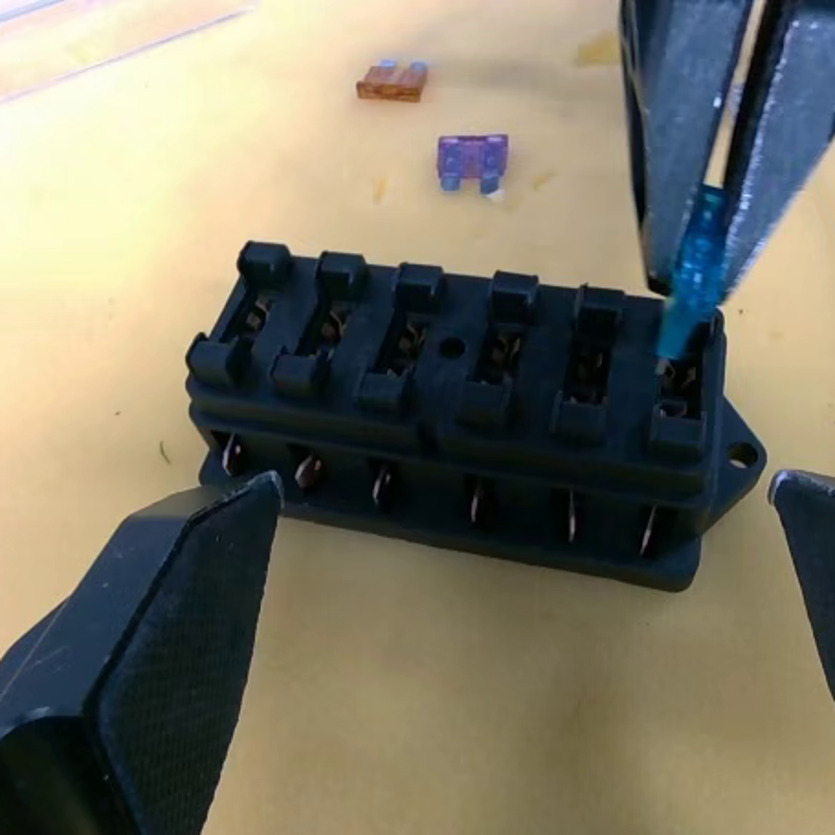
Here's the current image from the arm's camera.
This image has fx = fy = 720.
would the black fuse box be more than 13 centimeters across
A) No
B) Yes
A
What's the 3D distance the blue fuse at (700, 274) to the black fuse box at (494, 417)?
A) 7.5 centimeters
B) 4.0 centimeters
B
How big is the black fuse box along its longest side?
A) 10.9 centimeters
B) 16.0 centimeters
A
